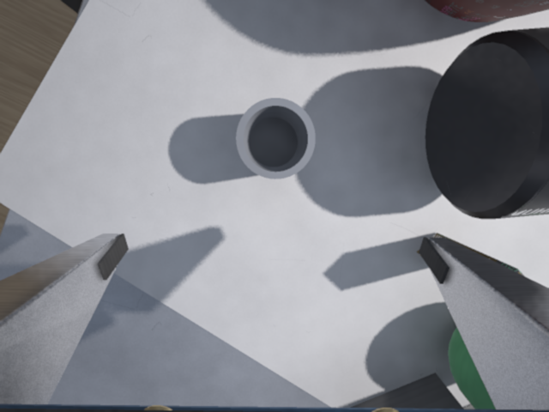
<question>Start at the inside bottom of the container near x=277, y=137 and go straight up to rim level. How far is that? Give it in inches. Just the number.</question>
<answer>1.5</answer>
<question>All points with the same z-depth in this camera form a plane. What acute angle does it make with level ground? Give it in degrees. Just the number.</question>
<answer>10</answer>
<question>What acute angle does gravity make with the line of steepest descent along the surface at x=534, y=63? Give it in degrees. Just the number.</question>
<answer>36</answer>
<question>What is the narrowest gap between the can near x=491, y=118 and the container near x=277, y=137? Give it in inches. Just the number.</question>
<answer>2.9</answer>
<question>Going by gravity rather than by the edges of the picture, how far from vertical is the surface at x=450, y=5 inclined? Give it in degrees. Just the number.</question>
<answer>14</answer>
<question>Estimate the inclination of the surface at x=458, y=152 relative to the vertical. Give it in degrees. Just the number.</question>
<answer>0</answer>
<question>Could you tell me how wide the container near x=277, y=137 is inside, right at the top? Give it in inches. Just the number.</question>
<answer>1.2</answer>
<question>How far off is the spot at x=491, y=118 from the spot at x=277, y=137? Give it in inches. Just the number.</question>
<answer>4.2</answer>
